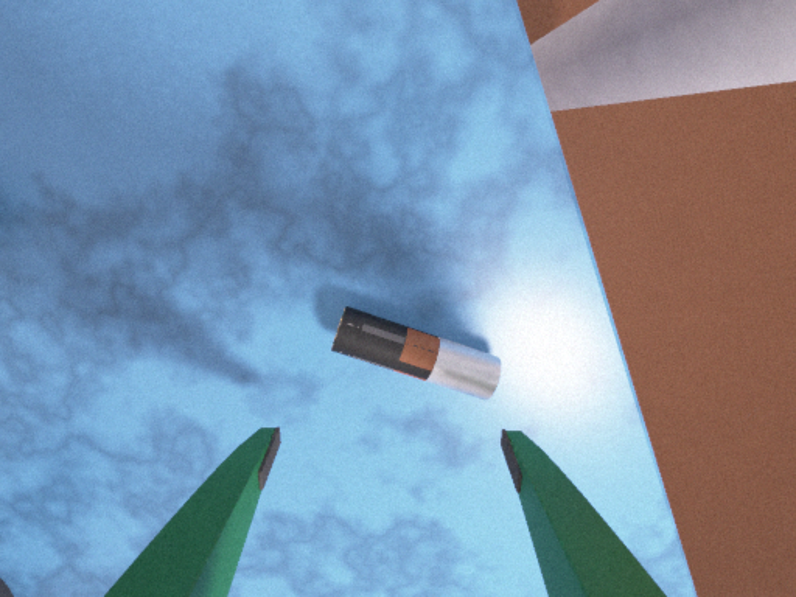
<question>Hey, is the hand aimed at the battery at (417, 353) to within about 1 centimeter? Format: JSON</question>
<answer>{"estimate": false}</answer>
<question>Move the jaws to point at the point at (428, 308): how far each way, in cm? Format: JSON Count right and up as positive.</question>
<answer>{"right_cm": 1.5, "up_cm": 4.4}</answer>
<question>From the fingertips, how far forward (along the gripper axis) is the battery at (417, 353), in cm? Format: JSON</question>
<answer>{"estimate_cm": 0.6}</answer>
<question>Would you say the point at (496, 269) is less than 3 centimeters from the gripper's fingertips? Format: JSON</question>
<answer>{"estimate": false}</answer>
